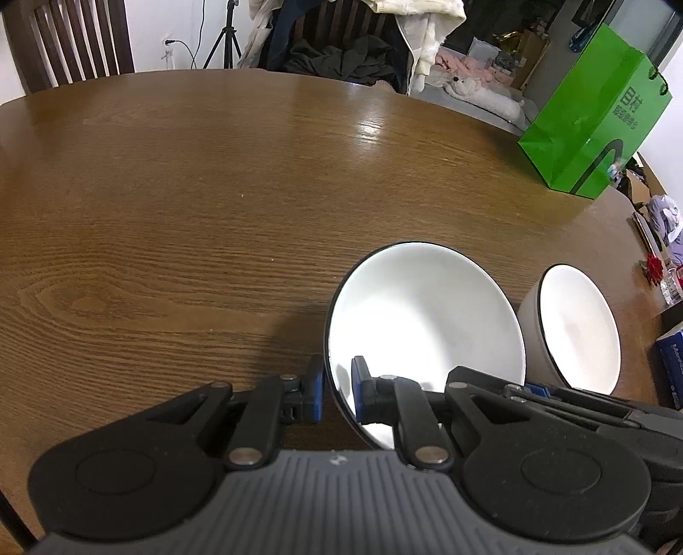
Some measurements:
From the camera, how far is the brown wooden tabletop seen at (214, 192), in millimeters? ~238mm
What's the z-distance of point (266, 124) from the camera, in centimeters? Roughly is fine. ~29cm
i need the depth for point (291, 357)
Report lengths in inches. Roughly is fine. ~8in
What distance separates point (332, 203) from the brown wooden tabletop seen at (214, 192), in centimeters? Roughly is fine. ~10cm
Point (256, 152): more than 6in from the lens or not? yep
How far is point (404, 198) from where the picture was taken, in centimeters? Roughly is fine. ~28cm
